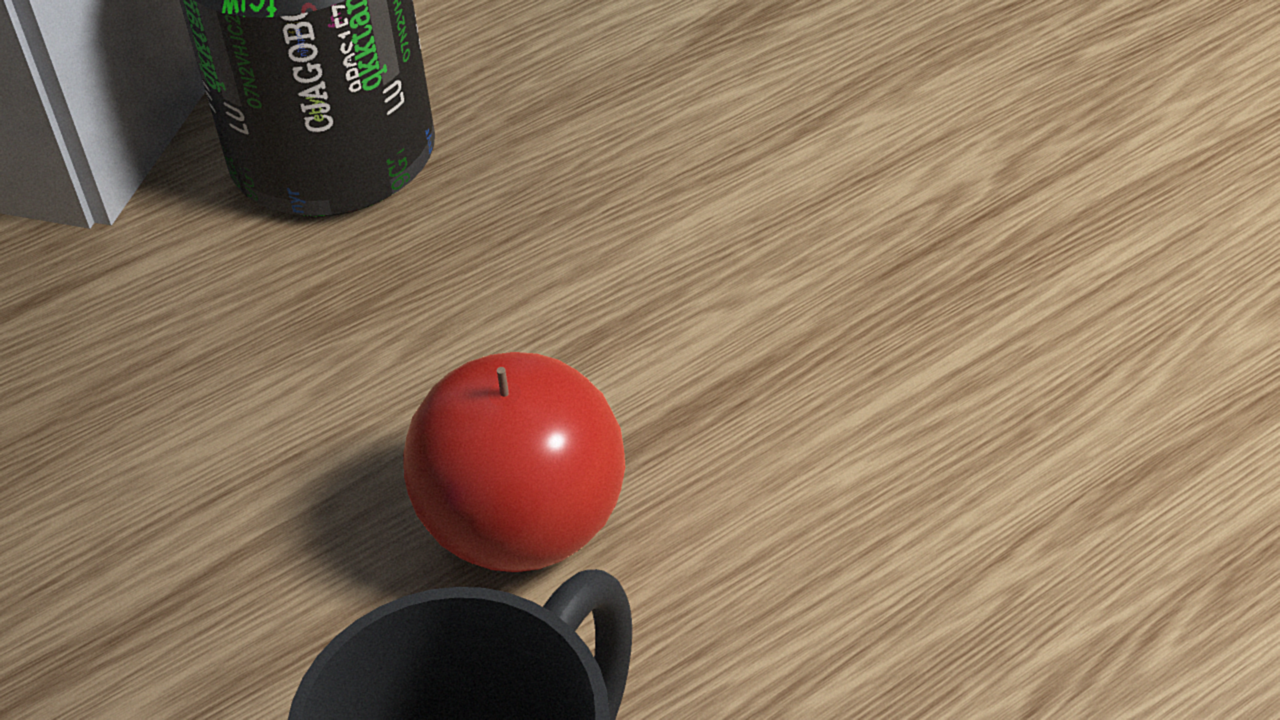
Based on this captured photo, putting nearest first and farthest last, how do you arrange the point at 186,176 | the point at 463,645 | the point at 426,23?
1. the point at 463,645
2. the point at 186,176
3. the point at 426,23

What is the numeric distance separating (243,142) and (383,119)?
0.05m

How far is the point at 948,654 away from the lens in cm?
51.0

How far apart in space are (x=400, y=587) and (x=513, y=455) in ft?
0.23

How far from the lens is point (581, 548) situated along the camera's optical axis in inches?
20.72

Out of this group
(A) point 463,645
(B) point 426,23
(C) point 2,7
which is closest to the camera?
(A) point 463,645

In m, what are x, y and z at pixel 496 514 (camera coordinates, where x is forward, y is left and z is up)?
(0.496, 0.041, -0.045)

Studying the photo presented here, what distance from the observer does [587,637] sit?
519 mm

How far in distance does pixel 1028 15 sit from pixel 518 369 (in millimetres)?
323

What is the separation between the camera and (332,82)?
1.978ft

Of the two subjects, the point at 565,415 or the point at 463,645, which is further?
the point at 565,415

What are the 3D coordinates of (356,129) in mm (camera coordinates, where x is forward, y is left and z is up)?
(621, 103, 83)

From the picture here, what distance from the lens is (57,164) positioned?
0.63 meters

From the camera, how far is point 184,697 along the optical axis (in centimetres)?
51.1

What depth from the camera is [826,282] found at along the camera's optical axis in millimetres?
618

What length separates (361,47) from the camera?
600 millimetres

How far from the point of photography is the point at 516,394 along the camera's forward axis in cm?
50.4

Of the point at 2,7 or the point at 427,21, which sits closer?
the point at 2,7

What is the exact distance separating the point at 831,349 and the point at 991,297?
0.06 meters

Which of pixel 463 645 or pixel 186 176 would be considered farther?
pixel 186 176

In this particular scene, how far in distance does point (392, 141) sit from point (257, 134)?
0.161 ft

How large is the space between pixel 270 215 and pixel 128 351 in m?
0.08

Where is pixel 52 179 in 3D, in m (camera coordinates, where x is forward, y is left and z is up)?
(0.639, 0.218, 0.067)
